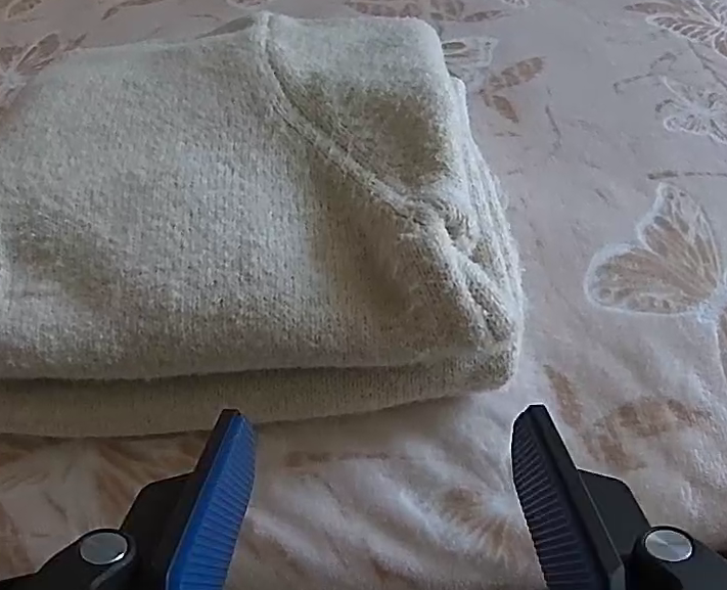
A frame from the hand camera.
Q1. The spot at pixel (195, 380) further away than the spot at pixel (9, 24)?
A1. no

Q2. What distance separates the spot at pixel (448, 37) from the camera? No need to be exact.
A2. 428 millimeters

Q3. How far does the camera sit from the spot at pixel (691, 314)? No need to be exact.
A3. 260 millimeters

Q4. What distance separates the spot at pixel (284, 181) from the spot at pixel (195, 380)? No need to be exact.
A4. 86 millimeters

